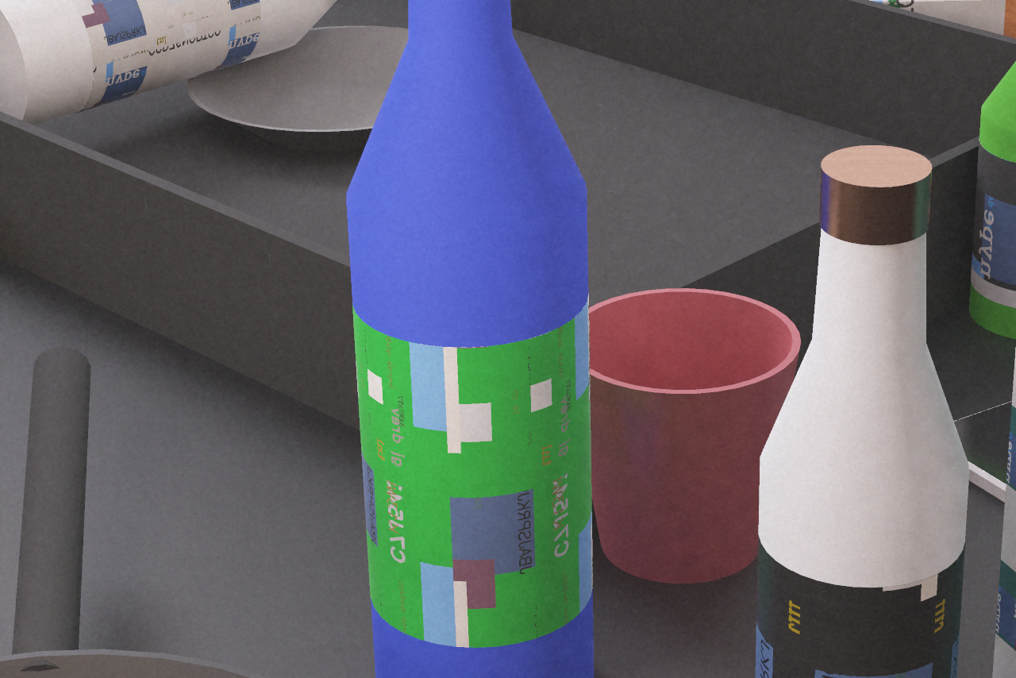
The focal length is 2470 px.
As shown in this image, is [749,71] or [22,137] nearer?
[22,137]

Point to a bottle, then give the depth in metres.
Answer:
(864, 452), 0.686 metres

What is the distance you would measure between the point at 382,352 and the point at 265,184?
50.4 cm

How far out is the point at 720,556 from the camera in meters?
0.914

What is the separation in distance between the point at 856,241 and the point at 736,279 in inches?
12.94

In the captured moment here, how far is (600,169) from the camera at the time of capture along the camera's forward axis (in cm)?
127.2

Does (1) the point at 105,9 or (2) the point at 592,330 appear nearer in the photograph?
(2) the point at 592,330

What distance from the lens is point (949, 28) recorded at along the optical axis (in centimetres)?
123.9

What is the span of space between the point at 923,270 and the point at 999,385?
1.268ft

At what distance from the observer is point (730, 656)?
0.874 m

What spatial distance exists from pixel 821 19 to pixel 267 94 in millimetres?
308

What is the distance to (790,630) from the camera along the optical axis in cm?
71.6

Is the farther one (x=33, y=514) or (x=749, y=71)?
(x=749, y=71)

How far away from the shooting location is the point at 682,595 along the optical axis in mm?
911

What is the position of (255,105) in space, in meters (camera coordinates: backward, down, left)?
(-1.356, -0.128, 0.138)

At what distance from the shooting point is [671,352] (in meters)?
0.951

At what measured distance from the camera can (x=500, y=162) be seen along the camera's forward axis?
748 mm

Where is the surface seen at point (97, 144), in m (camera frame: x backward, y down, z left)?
(-1.322, -0.104, 0.219)
